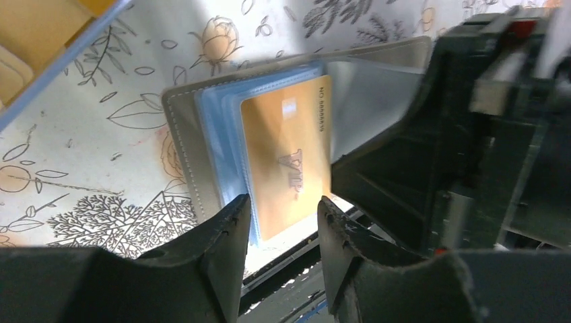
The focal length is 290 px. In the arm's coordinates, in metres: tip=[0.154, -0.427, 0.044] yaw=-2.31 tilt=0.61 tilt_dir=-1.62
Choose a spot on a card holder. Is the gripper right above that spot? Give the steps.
Card holder: pixel (191, 134)
Where the gripper would land: (270, 187)
Error right in the picture ≈ -0.034 m
Error up in the picture ≈ 0.031 m
Picture right, in the arm's axes = (cos(yaw), sin(yaw)) = (cos(-2.31), sin(-2.31)) = (-0.674, -0.739)
Picture up, in the arm's axes = (-sin(yaw), cos(yaw)) = (0.739, -0.674)
Move = error right × picture right + error up × picture up = -0.034 × (-0.674, -0.739) + 0.031 × (0.739, -0.674) = (0.046, 0.004) m
Goal = tip + move = (0.154, -0.427) + (0.046, 0.004) = (0.200, -0.423) m
Distance to move = √(0.046² + 0.004²) = 0.046 m
Lined up (within 0.02 m)? 0.046 ≥ 0.02, so no
